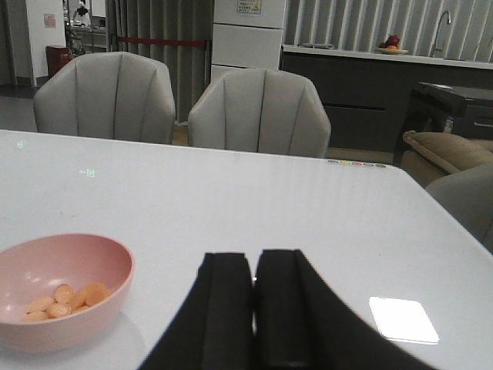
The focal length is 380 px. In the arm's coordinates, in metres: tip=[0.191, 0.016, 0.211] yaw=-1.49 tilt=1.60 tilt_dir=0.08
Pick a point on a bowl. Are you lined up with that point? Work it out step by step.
Bowl: pixel (78, 260)
Going straight down, the gripper lands: below the picture
Offset right in the picture ~ -0.168 m
Offset up in the picture ~ 0.236 m
Picture right, in the arm's axes = (cos(yaw), sin(yaw)) = (cos(-1.49), sin(-1.49)) = (0.081, -0.997)
Picture up, in the arm's axes = (-sin(yaw), cos(yaw)) = (0.997, 0.081)
Move = offset right * picture right + offset up * picture up = -0.168 * (0.081, -0.997) + 0.236 * (0.997, 0.081) = (0.222, 0.187) m
Target = tip + move = (0.191, 0.016) + (0.222, 0.187) = (0.413, 0.203) m
Length of the move = sqrt(0.222**2 + 0.187**2) = 0.290 m
Lined up (within 0.02 m)? 0.290 >= 0.02, so no
